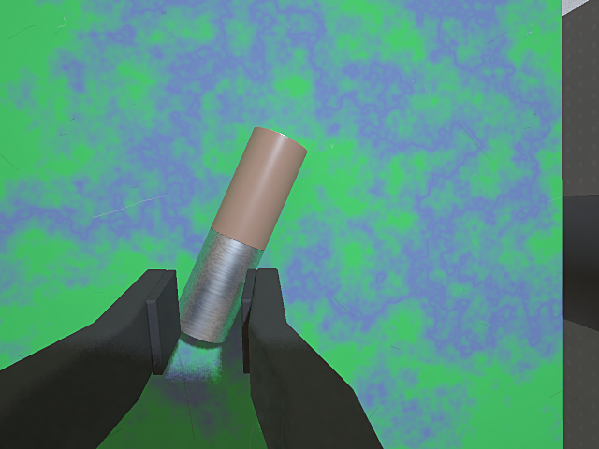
### In three-dimensional space, how far apart are the battery @ <239, 234> and the surface at <46, 325> (meters)?
0.071

### Give the depth of the battery @ <239, 234> relative to the camera. Measure in meters.
0.120

### Please verify whether the lens is less than 0.2 metres from the surface at <240, 34>.
yes

### Along the viewing direction, how far away is the surface at <586, 367> (meters)?
0.506

### For the log: distance between the surface at <586, 367> and the surface at <475, 405> (meters)?
0.464

